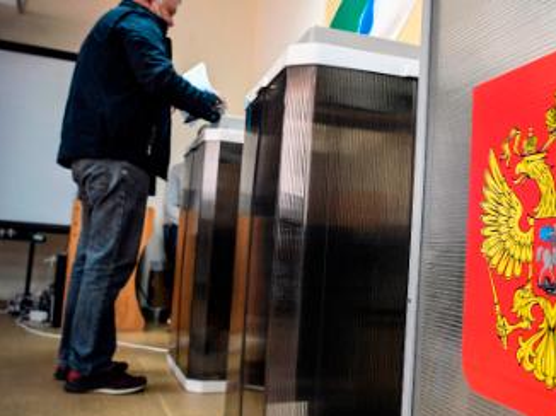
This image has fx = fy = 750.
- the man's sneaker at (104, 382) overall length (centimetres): 29.2
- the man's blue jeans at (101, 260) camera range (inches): 104.5
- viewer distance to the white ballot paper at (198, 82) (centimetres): 301.5
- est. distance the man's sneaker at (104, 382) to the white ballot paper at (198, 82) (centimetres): 121.0
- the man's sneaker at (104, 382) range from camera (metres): 2.624
